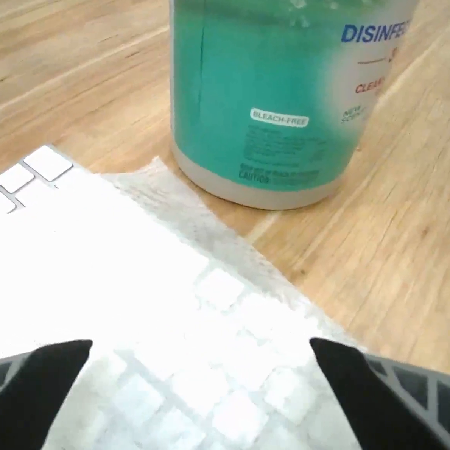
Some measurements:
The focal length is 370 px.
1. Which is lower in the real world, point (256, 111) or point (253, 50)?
point (256, 111)
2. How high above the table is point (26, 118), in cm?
0.0
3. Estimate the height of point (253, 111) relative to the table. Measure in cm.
6.0
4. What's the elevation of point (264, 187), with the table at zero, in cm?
2.0
